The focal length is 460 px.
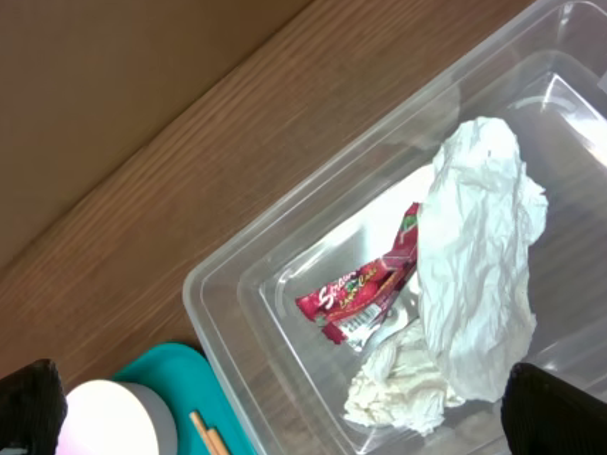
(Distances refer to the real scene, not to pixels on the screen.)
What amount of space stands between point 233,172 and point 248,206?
0.124ft

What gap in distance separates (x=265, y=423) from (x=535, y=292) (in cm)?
21.0

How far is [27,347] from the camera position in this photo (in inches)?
19.49

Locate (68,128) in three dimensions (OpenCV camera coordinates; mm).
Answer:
(-208, -88, 394)

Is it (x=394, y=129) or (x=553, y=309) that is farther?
(x=553, y=309)

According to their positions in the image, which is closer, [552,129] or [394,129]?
[394,129]

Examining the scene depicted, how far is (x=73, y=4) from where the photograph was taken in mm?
300

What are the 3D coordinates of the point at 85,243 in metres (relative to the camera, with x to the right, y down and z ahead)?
(-0.234, 0.017, 0.483)

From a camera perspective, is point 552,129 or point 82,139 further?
point 82,139

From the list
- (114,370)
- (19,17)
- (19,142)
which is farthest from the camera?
(114,370)

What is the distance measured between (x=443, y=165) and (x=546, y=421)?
0.876ft

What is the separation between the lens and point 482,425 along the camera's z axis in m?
0.304

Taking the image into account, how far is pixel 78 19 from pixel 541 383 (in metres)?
0.350

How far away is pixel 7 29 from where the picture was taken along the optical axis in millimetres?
290

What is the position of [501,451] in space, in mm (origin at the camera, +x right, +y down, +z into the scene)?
(102, 116, 245)

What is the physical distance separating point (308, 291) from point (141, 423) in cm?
17.6

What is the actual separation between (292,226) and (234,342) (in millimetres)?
95

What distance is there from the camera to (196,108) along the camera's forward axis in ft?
1.495

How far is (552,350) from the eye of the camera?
1.084ft

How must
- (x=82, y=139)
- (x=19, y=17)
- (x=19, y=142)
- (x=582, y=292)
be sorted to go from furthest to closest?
1. (x=82, y=139)
2. (x=19, y=142)
3. (x=582, y=292)
4. (x=19, y=17)

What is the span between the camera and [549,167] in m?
0.343

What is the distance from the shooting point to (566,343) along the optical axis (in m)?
0.328

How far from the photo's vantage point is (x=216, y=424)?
40.6 cm
